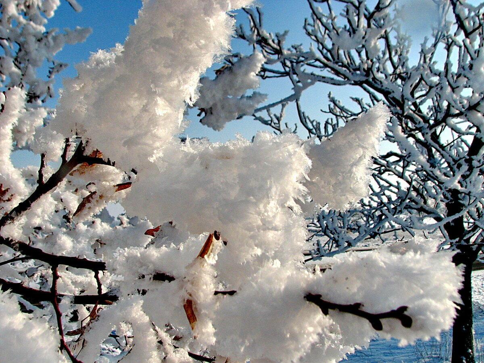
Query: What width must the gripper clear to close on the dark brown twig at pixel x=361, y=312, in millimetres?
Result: 7 mm
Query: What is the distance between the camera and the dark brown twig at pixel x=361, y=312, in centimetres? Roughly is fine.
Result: 23 cm
